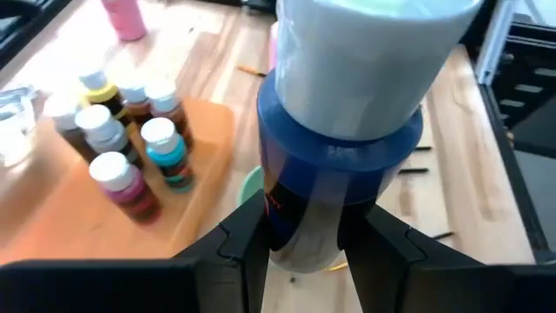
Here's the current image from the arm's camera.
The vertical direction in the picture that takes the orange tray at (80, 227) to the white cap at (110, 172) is up.
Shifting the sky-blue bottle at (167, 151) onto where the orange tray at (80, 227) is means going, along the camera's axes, 10.9 cm to the left, 8.0 cm down and 3.7 cm forward.
